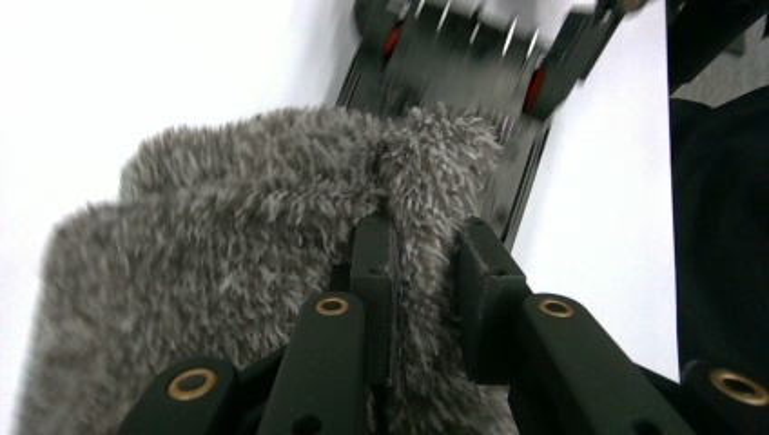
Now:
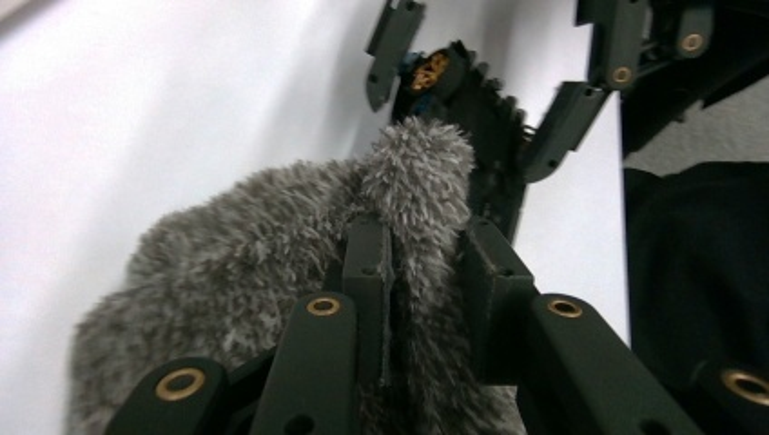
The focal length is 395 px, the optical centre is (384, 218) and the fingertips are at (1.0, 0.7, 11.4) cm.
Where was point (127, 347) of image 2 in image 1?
[110, 263]
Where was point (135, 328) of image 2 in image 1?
[121, 247]
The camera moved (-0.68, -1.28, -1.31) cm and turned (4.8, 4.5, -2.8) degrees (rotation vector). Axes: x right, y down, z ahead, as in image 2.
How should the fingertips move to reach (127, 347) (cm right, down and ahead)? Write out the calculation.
Match in image 1: (110, 263)
Lens distortion: small
With the camera's turn undone = (110, 263) rotated by (-4.8, -4.5, 2.8) degrees = (55, 285)
Disparity in x = 55 − 127 = -72 px
Pixels from centre = 55 − 384 = -329 px
Depth = (focal length × move right − pixels from centre × move ahead) ÷ disparity = (395 × (-0.68) − (-329) × (-1.31)) ÷ (-72) = (-268.6 − 430.99) ÷ (-72) = -699.59 ÷ (-72) = 9.7 cm
Right of the camera = (x − centre x) × depth ÷ focal length = (127 − 384) × 9.7 ÷ 395 = -6.3 cm
Down from the camera = (y − centre y) × depth ÷ focal length = (347 − 218) × 9.7 ÷ 395 = 3.2 cm
Offset = (right, down, depth) − fingertips = (-6.3, 3.2, 9.7) − (1.0, 0.7, 11.4) = (-7.3, 2.5, -1.7) cm
Is that point where the fingertips would close? no
